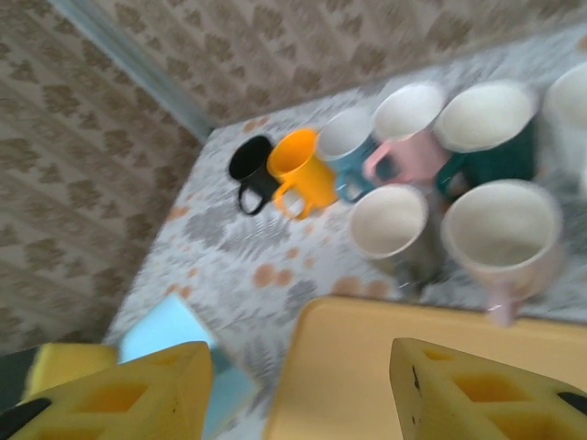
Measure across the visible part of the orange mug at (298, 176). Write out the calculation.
Real size ≈ 11.0 cm
Endpoints: (283, 139), (312, 208)
Size in pixels = √((312 − 283)² + (208 − 139)²) = 75 px
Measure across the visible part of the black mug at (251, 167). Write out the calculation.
Real size ≈ 11.7 cm
Endpoints: (247, 141), (259, 211)
Size in pixels = √((259 − 247)² + (211 − 141)²) = 71 px
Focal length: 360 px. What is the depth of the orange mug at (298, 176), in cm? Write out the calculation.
Distance = focal length × real size ÷ size in pixels = 360 × 11.0 ÷ 75 = 52.8 cm
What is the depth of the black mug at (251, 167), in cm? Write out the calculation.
Distance = focal length × real size ÷ size in pixels = 360 × 11.7 ÷ 71 = 59.3 cm
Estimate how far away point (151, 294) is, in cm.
68.8
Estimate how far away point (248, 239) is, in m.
0.611
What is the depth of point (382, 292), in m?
0.421
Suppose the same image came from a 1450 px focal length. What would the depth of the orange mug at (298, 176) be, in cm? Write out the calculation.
Distance = focal length × real size ÷ size in pixels = 1450 × 11.0 ÷ 75 = 212.7 cm
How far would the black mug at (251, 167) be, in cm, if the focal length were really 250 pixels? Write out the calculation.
Distance = focal length × real size ÷ size in pixels = 250 × 11.7 ÷ 71 = 41.2 cm
